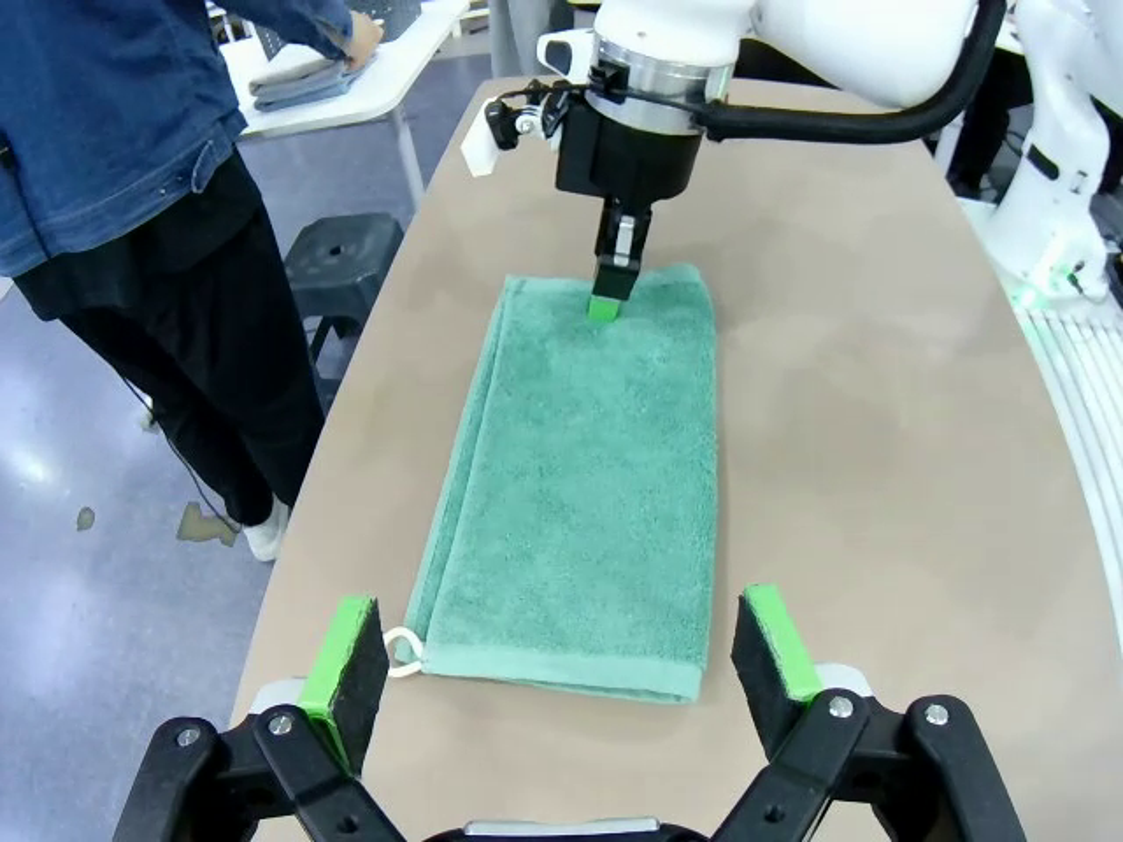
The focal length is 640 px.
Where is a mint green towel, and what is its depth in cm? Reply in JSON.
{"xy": [567, 577], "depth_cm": 38.2}
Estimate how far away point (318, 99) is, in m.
0.857
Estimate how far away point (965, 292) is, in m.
0.506
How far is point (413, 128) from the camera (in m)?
2.517
